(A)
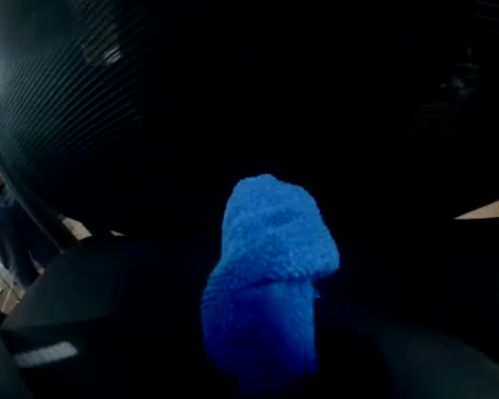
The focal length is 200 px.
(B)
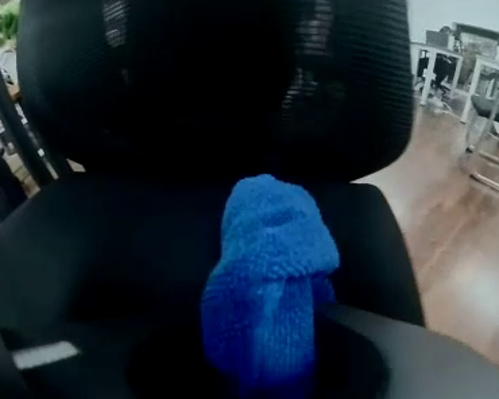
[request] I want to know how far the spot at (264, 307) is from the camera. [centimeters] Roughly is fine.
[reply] 7
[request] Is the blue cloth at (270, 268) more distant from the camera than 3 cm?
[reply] Yes.
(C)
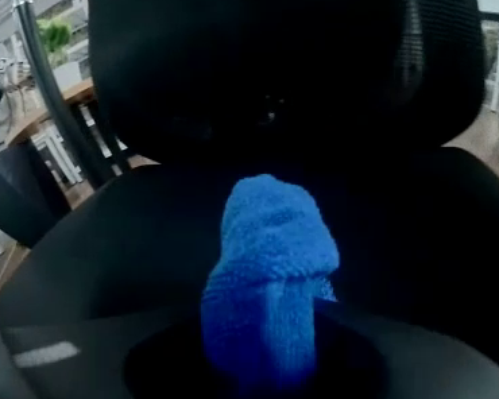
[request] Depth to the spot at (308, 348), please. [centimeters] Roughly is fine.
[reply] 7
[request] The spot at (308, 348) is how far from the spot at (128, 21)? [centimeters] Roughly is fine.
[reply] 30
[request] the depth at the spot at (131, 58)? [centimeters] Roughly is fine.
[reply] 19
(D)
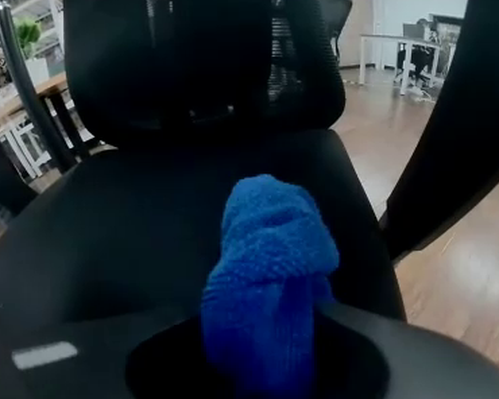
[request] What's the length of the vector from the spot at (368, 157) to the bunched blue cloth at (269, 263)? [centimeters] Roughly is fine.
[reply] 139
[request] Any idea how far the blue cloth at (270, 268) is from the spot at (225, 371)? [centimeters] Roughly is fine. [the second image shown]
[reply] 5
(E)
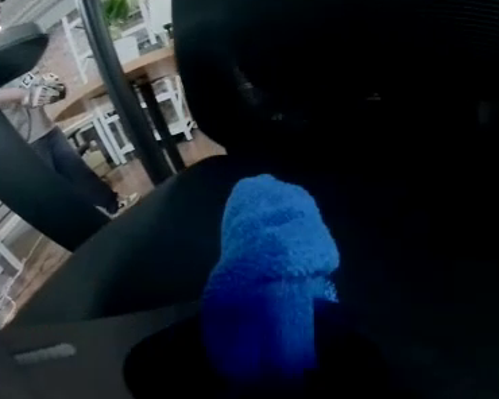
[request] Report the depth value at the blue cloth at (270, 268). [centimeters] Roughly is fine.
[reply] 7
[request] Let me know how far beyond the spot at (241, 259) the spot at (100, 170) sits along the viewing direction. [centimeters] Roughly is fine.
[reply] 231
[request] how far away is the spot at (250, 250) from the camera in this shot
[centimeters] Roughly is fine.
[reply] 8
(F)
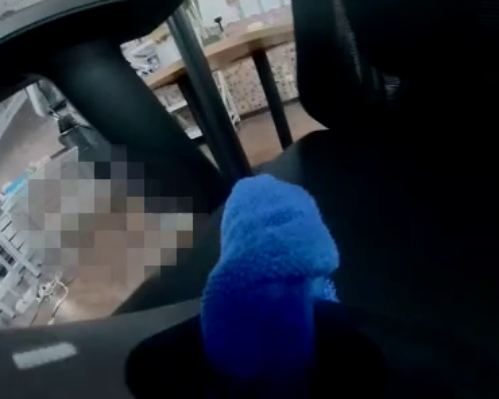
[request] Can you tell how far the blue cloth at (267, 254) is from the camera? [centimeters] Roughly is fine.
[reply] 7
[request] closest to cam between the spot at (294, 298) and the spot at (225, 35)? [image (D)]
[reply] spot at (294, 298)
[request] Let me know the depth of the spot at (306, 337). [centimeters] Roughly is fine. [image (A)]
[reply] 7
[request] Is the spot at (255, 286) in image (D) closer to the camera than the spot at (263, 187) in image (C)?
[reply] Yes.
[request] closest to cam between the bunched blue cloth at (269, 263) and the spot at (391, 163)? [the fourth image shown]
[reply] bunched blue cloth at (269, 263)
